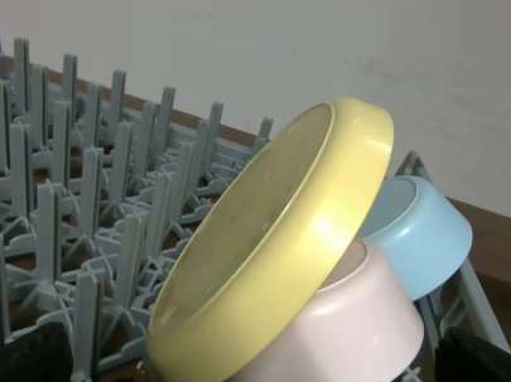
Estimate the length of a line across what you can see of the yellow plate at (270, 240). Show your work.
Physical span: about 14.9 cm
Edge pixels: (165, 381), (372, 106)
Span in the image = sqrt((372 - 165)^2 + (381 - 106)^2) = 344 px
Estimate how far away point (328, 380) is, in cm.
18.5
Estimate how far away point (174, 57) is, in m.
0.578
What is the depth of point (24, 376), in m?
0.077
